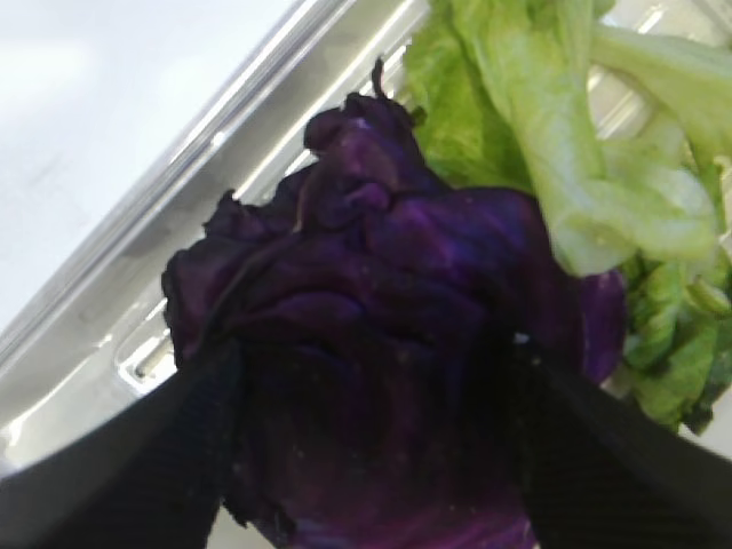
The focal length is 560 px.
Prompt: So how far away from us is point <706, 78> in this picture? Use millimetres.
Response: 128

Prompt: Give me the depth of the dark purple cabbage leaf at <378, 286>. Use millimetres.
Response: 109

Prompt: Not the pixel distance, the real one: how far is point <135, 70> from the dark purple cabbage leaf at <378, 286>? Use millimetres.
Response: 88

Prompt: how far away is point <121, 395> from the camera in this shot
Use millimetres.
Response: 149

